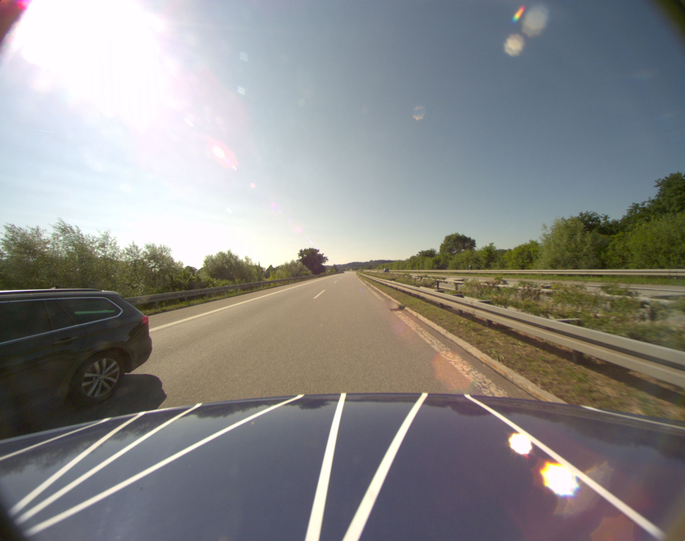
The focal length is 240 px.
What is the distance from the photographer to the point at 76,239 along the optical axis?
1291cm

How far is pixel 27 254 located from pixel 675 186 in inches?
1934

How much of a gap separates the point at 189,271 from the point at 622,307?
22.3 metres

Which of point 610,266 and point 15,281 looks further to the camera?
point 610,266

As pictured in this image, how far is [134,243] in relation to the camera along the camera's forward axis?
1815cm

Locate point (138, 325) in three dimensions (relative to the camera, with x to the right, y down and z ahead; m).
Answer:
(-3.11, 0.79, 3.64)

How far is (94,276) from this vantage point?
45.1 ft

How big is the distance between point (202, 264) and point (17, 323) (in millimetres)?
29735

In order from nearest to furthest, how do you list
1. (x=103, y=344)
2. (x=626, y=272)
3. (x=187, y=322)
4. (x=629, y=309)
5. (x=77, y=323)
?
(x=77, y=323) → (x=103, y=344) → (x=629, y=309) → (x=187, y=322) → (x=626, y=272)

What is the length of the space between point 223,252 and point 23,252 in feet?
60.4

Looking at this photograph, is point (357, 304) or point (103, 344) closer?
point (103, 344)

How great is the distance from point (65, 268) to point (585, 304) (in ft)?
68.8

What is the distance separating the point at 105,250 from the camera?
14.9 metres

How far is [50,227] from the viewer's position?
1276cm

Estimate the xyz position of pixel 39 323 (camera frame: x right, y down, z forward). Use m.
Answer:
(-3.25, 0.54, 2.57)

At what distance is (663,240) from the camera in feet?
45.4

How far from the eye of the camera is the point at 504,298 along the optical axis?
550 cm

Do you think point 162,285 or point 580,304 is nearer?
point 580,304

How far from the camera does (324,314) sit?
9208 mm

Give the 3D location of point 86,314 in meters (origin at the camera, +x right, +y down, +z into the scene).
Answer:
(-3.23, 0.52, 3.02)

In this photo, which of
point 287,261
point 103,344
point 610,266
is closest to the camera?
point 103,344

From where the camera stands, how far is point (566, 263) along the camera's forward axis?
65.1ft

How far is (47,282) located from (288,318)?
12.9 meters
